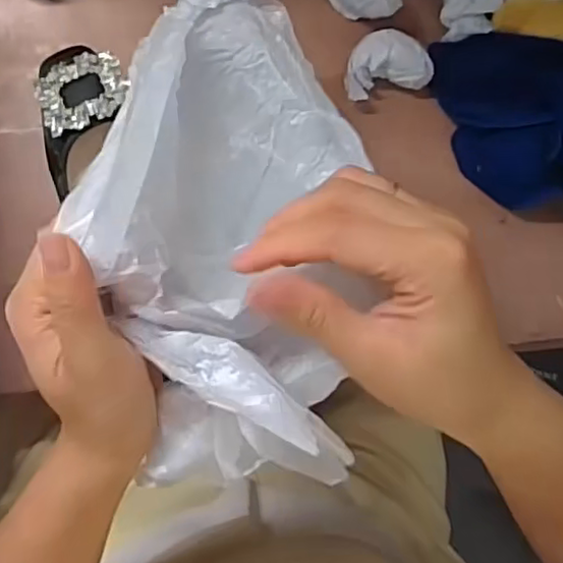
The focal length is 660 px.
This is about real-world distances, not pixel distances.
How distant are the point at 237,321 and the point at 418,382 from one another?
7.5cm

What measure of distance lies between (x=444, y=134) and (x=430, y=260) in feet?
0.961

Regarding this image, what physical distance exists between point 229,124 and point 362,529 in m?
0.293

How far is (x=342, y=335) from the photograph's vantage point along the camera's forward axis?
24.3 centimetres

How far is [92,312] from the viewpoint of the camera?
9.44 inches

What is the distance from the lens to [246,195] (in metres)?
0.362

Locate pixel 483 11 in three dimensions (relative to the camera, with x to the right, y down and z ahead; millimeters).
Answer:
(149, -203, 483)

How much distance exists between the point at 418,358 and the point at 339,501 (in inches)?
11.25

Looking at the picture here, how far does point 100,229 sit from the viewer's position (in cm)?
24.4

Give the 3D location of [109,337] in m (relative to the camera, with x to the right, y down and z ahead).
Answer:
(-0.066, 0.020, 0.250)

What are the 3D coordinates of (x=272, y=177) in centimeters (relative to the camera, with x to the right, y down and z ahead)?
(-0.6, -6.0, 36.8)

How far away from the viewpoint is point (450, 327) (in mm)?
240

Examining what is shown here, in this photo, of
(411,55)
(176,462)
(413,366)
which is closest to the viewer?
(413,366)

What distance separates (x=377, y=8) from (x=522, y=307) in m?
0.244

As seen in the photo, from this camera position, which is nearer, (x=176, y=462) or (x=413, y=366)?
(x=413, y=366)

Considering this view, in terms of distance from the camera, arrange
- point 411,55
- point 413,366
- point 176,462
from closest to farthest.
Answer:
point 413,366 < point 176,462 < point 411,55

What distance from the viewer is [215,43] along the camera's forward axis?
385mm

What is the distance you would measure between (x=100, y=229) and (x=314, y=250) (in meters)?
0.081

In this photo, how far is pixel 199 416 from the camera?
28.6cm

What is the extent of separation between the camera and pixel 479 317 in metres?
0.246

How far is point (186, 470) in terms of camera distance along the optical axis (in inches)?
11.37

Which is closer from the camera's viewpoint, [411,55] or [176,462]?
[176,462]
